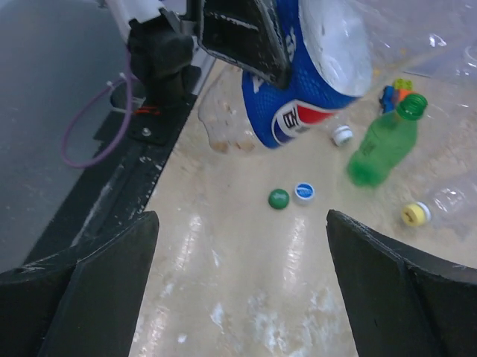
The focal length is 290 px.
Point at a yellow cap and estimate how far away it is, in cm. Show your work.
Pixel: (414, 215)
Edge pixels: (404, 220), (427, 208)
Span in the image = sqrt((427 - 404)^2 + (220 - 208)^2) = 26 px
Actual span: about 3.3 cm
Depth = focal length * actual span / span in the image = 290 * 3.3 / 26 = 36.8 cm
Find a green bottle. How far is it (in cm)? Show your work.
Pixel: (390, 139)
Edge pixels: (371, 124), (406, 155)
Span in the image = sqrt((406 - 371)^2 + (155 - 124)^2) = 47 px
Actual span: about 6.0 cm
Depth = focal length * actual span / span in the image = 290 * 6.0 / 47 = 37.0 cm
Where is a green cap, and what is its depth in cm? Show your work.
Pixel: (411, 108)
Edge pixels: (406, 119), (417, 93)
Span in the image = sqrt((417 - 406)^2 + (119 - 93)^2) = 28 px
Actual span: about 3.1 cm
Depth = focal length * actual span / span in the image = 290 * 3.1 / 28 = 32.1 cm
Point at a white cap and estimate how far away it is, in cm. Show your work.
Pixel: (341, 135)
Edge pixels: (333, 141), (349, 129)
Span in the image = sqrt((349 - 333)^2 + (141 - 129)^2) = 20 px
Actual span: about 3.2 cm
Depth = focal length * actual span / span in the image = 290 * 3.2 / 20 = 46.4 cm
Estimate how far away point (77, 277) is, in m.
0.08
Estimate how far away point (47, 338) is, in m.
0.07
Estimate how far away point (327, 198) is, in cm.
44.0
